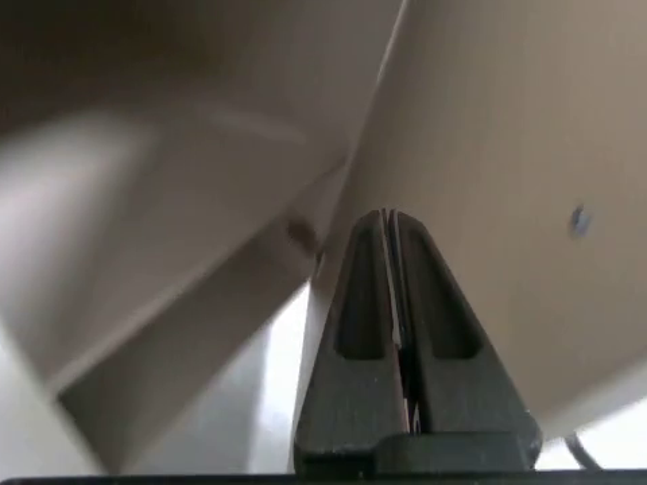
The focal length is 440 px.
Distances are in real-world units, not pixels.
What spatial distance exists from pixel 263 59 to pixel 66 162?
23.3cm

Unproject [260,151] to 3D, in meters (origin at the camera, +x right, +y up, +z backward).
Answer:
(-0.067, 0.097, -0.474)

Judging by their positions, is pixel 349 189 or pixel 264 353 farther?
pixel 264 353

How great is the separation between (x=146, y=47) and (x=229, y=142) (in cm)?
18.7

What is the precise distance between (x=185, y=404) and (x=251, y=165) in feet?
1.044

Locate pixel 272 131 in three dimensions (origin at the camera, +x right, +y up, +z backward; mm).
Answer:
(-57, 125, -500)

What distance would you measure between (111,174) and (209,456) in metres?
0.439

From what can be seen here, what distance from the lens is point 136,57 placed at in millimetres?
528

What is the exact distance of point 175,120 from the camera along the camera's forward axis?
47.2 centimetres

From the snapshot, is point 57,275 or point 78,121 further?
point 78,121

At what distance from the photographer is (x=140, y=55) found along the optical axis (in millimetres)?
532

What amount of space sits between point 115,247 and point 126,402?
0.275m

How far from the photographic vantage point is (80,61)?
495 mm

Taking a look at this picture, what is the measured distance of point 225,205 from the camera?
0.416m

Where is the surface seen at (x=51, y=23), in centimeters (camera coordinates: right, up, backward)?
(-31.3, 25.3, -52.7)

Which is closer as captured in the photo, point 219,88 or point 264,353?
point 219,88

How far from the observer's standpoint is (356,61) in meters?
0.452

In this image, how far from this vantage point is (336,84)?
479mm

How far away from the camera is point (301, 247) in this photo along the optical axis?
655mm

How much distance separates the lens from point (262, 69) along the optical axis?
0.515 meters

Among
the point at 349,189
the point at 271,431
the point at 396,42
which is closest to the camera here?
the point at 396,42

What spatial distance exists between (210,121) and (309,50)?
5.13 inches

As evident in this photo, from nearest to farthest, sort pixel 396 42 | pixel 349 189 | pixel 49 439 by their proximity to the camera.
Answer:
pixel 49 439
pixel 396 42
pixel 349 189
